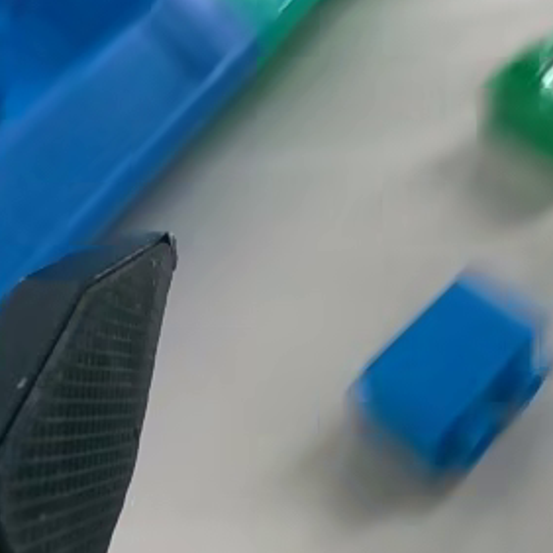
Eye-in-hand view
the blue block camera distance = 13.8 centimeters
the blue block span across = 3.6 centimeters
